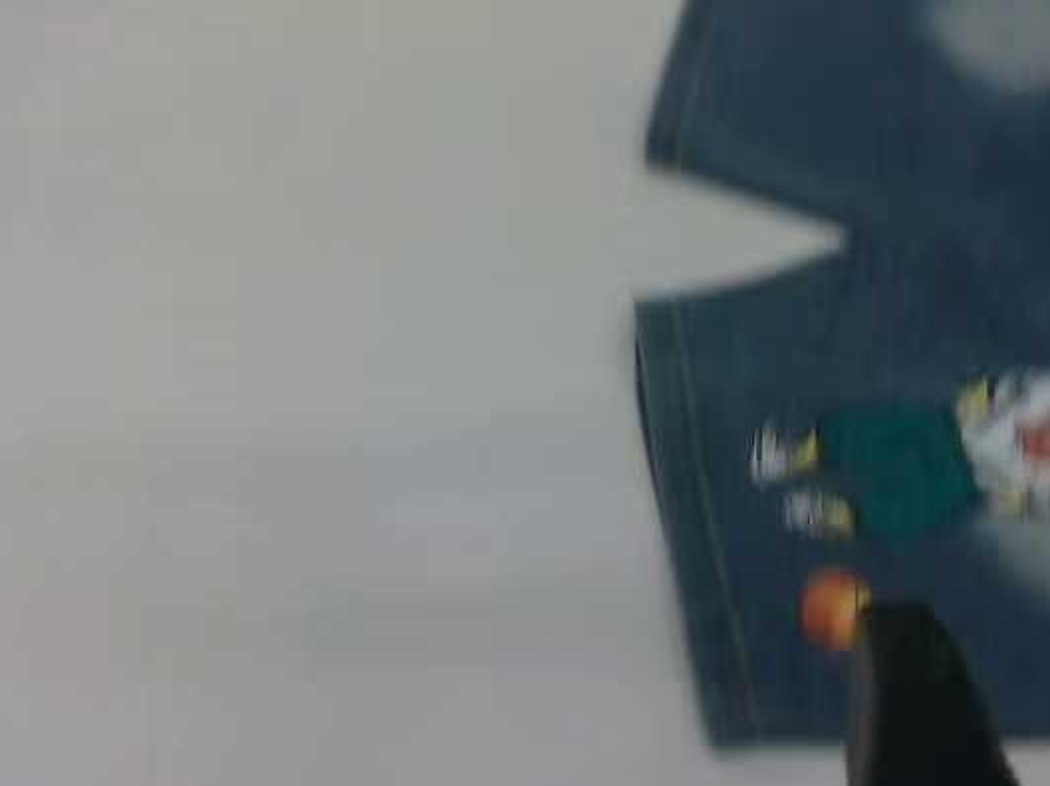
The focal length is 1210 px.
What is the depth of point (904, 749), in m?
0.10
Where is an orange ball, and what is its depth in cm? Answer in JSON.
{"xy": [836, 594], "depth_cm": 41.4}
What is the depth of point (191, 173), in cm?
54.2
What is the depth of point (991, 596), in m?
0.41
